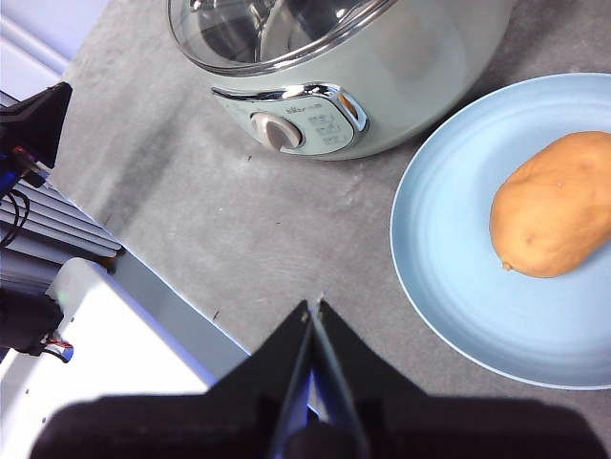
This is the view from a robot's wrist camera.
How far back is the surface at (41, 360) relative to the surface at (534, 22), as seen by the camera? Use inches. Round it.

6 inches

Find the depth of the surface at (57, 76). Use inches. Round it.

48 inches

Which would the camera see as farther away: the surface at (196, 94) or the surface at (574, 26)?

The surface at (196, 94)

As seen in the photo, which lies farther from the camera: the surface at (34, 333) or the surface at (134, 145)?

The surface at (134, 145)

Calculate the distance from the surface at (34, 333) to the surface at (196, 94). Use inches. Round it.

13 inches

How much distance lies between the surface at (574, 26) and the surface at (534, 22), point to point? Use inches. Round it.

1 inch

